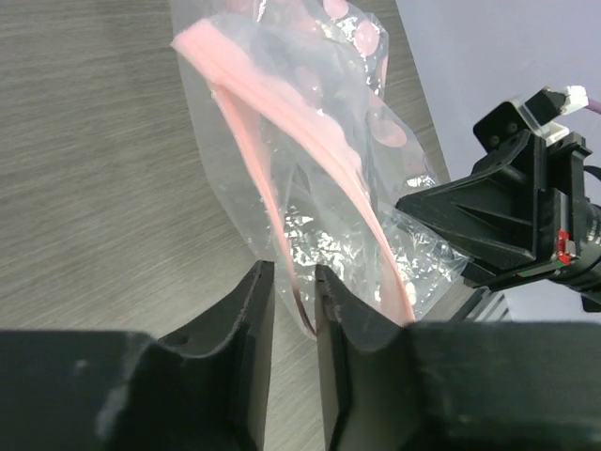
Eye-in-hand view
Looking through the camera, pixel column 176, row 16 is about 14.1 inches away.
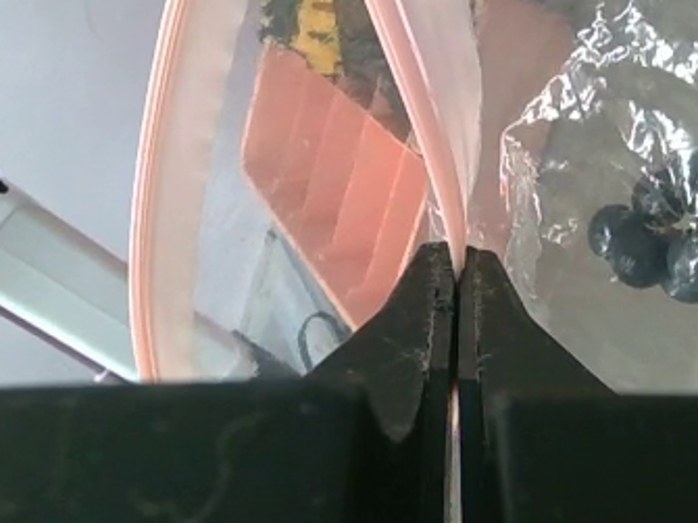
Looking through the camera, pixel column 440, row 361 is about 3.6 inches away.
